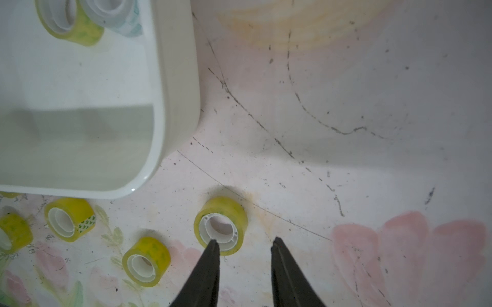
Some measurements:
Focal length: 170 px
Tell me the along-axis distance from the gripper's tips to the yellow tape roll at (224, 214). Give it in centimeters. 4.3 centimeters
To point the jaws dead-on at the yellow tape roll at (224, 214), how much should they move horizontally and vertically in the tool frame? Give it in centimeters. Left by 1.7 centimeters; down by 2.1 centimeters
